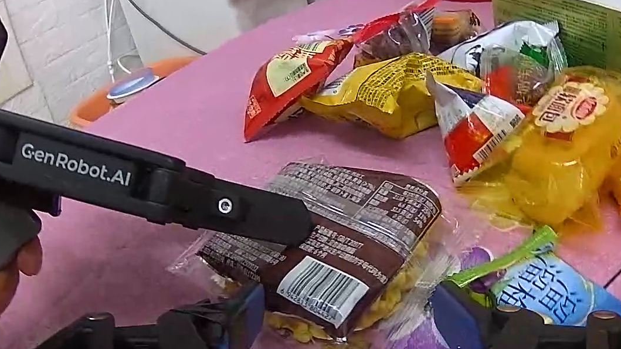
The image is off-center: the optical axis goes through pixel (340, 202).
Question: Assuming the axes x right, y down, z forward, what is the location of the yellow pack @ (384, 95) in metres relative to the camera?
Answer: (0.018, -0.046, 0.230)

